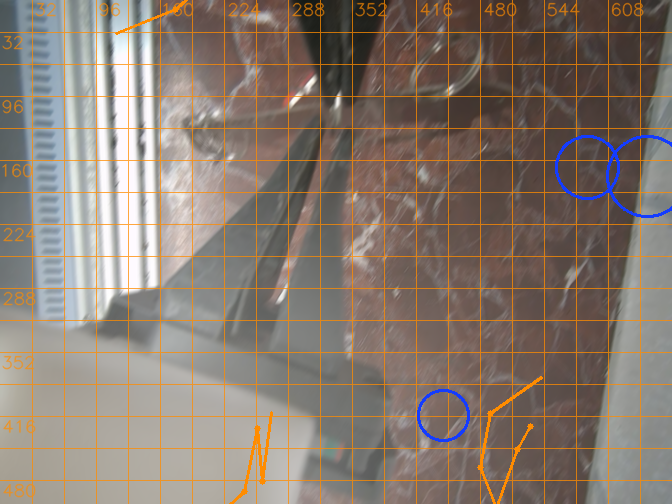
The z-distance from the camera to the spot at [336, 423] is 7.9 cm.
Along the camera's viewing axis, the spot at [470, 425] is 45.3 cm out.
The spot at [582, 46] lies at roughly 40.5 cm from the camera.
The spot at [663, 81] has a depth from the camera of 43.5 cm.
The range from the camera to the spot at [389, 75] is 36.6 cm.
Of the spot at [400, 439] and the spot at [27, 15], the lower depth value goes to the spot at [27, 15].
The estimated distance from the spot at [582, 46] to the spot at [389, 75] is 29.4 cm.
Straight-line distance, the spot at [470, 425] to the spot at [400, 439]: 11.9 cm.
